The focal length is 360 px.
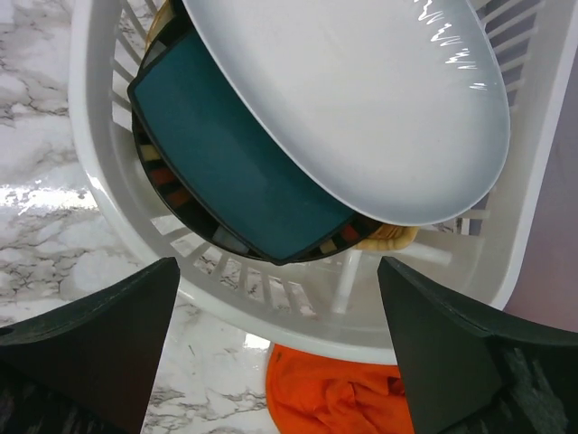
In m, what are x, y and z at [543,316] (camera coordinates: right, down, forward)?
(0.247, 0.096, 0.344)

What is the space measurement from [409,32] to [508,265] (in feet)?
0.647

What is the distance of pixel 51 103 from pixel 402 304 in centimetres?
39.5

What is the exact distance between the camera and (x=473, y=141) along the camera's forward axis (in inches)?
11.30

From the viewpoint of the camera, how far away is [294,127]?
22.5cm

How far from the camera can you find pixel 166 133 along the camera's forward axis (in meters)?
0.243

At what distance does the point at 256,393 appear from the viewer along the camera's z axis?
0.385 meters

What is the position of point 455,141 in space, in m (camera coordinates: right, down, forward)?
(0.133, -0.063, 0.285)

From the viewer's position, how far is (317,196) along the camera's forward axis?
10.39 inches

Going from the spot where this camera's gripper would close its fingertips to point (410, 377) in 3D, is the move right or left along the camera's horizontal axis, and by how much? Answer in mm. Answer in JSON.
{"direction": "right", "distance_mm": 45}

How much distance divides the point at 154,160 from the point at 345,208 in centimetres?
14.3

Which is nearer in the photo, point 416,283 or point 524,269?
point 416,283

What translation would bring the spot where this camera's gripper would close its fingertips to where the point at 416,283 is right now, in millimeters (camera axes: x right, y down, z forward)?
(45, 1, -38)

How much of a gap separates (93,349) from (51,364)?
0.015 m

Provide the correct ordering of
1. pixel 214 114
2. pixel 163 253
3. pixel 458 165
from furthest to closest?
pixel 458 165, pixel 214 114, pixel 163 253

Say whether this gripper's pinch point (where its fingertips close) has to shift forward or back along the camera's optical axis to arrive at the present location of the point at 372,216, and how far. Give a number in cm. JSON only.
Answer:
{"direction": "forward", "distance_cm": 8.0}

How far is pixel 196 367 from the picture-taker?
1.235ft

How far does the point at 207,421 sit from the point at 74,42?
1.203 ft

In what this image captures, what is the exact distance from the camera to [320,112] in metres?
0.238

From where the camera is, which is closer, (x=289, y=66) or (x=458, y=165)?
(x=289, y=66)

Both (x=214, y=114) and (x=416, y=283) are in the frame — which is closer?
(x=416, y=283)

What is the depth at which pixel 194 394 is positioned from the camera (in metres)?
0.376

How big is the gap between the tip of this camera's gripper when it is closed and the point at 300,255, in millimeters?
111

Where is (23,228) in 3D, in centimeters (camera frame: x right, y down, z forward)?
(-27.0, 0.9, 35.2)

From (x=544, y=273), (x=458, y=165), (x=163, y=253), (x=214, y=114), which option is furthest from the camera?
(x=544, y=273)

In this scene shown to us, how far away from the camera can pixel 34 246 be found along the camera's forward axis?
0.354m

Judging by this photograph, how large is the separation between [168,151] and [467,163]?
22.8 centimetres
